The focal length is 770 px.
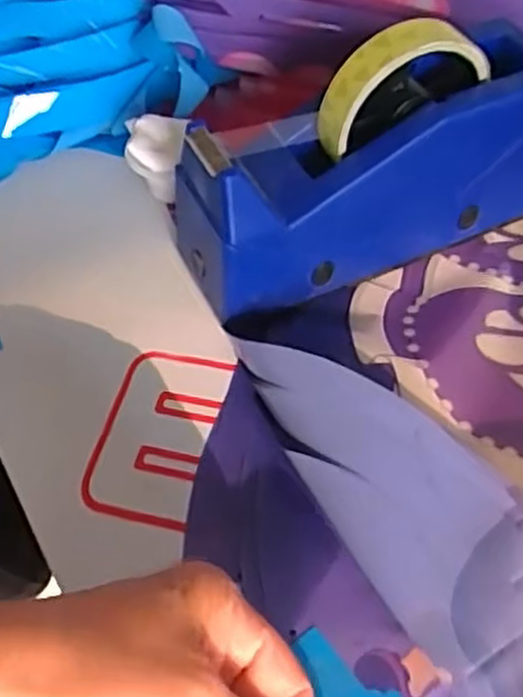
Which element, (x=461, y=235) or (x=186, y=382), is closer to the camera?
(x=186, y=382)

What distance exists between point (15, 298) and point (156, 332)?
85 millimetres

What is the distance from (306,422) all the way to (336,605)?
0.08 metres

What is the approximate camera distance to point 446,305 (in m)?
0.42

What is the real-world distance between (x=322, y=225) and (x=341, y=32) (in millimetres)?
153

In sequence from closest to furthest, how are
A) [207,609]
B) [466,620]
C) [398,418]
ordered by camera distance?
[207,609], [466,620], [398,418]

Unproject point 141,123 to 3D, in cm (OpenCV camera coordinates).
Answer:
(-7.1, -13.3, 44.5)

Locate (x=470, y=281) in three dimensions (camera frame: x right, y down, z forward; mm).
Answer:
(116, -38, 428)

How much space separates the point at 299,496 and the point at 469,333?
12.8 cm

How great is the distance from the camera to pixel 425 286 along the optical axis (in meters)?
0.42

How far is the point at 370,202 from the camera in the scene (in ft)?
1.26

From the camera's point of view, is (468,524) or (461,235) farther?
(461,235)

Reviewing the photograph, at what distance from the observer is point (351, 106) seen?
359 mm

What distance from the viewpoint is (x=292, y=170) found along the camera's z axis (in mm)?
376

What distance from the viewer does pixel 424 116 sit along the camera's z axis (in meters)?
0.36

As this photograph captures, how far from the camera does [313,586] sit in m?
0.33

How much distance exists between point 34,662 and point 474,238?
0.33m

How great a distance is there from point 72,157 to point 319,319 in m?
0.20

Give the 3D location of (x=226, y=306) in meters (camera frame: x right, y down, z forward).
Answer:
(-0.018, -0.022, 0.390)

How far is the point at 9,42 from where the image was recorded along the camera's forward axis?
0.48 metres

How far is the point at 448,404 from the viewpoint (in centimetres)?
37.2

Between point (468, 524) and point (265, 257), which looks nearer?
point (468, 524)

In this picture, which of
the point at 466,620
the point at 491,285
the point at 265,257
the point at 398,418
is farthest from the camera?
the point at 491,285
